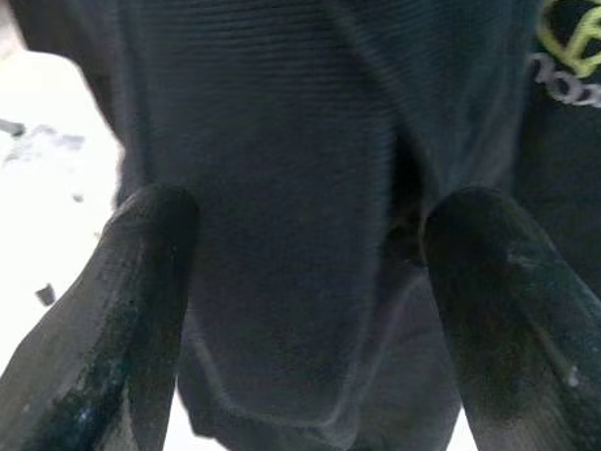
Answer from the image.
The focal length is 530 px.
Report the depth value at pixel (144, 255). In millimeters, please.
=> 71 mm
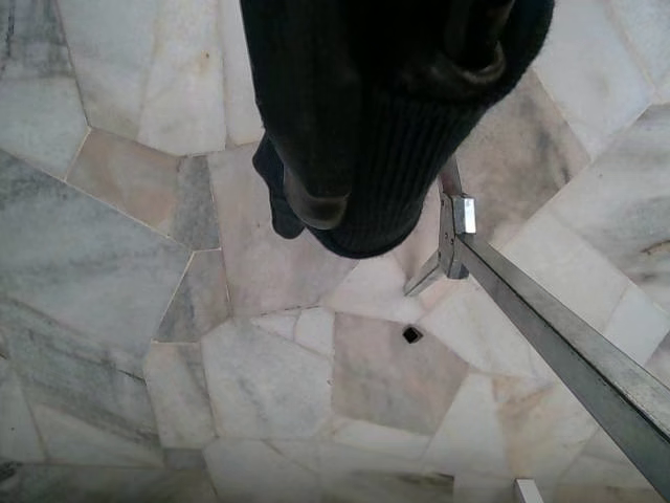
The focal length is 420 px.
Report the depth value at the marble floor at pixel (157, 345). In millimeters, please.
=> 821 mm
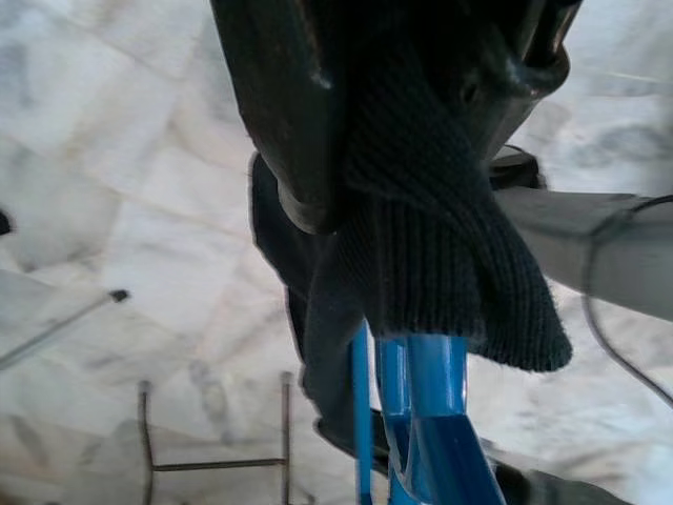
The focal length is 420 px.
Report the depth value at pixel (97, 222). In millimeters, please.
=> 908 mm
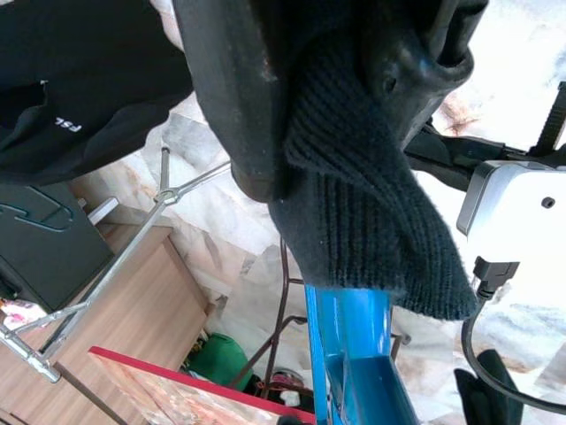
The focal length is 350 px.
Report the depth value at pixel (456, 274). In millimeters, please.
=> 69 mm
